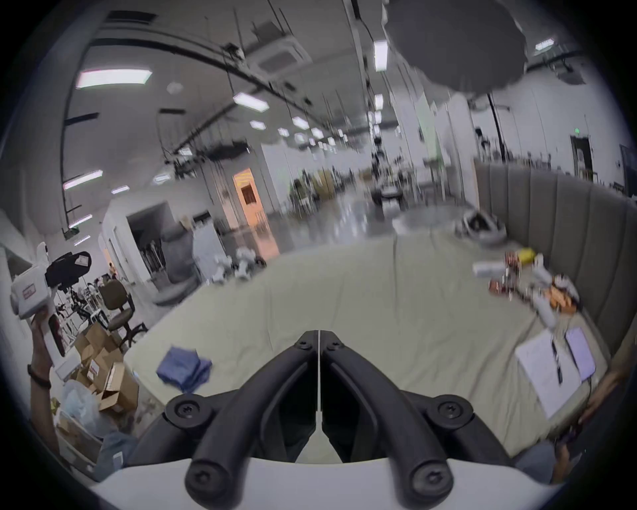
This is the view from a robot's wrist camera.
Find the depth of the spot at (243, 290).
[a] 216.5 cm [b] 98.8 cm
b
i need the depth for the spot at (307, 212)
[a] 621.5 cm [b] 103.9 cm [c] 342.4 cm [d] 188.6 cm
a
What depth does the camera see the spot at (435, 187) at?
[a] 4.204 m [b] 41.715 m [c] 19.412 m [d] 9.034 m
a
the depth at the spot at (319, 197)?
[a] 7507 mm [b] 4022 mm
a
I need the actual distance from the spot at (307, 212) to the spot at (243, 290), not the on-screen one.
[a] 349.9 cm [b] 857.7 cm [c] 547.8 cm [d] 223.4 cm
c
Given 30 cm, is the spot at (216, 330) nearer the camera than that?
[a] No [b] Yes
a
